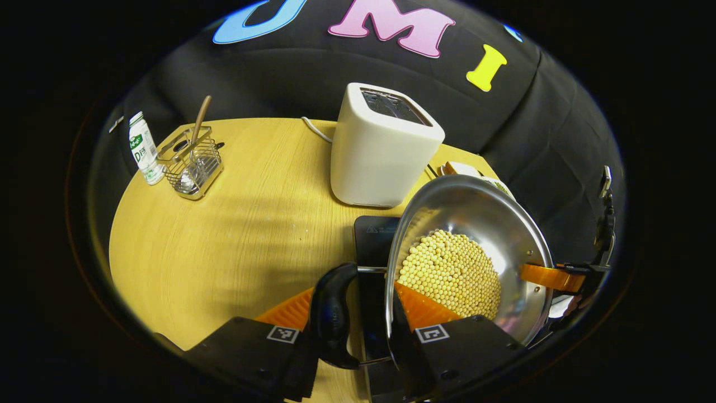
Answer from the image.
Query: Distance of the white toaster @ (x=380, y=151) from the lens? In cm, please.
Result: Looks like 20.4cm.
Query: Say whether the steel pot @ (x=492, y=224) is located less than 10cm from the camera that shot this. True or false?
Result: False
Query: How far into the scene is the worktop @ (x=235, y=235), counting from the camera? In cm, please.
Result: Approximately 21.1cm.
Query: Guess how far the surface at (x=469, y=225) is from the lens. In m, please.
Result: Depth: 0.226m.
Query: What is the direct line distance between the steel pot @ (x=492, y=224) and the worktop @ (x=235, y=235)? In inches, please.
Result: 14.9in
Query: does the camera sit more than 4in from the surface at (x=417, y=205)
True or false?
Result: True
